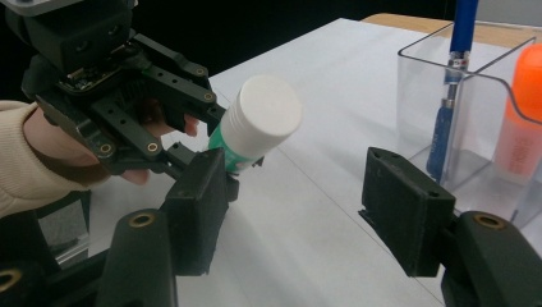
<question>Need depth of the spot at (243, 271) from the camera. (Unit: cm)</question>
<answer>19.6 cm</answer>
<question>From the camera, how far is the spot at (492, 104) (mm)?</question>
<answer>131 mm</answer>
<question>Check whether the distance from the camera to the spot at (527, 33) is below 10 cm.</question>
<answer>no</answer>
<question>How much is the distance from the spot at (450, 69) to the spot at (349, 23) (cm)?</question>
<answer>42.8 cm</answer>
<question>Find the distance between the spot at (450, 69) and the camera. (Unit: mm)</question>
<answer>141 mm</answer>
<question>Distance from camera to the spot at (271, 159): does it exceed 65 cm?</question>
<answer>no</answer>
